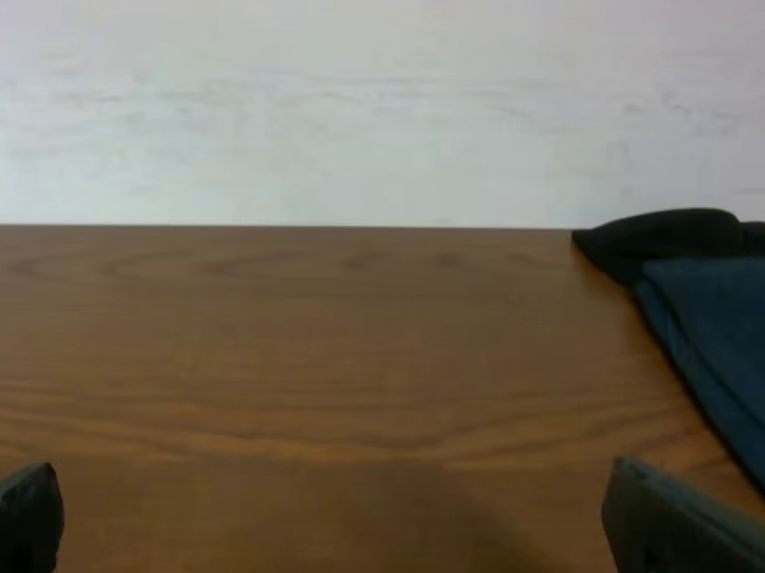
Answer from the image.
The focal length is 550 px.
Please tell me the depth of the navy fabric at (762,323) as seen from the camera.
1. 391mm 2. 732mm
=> 1
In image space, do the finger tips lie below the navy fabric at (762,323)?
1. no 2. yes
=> 2
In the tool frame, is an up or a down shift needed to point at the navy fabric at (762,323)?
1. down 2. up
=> 1
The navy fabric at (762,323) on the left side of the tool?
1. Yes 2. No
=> 2
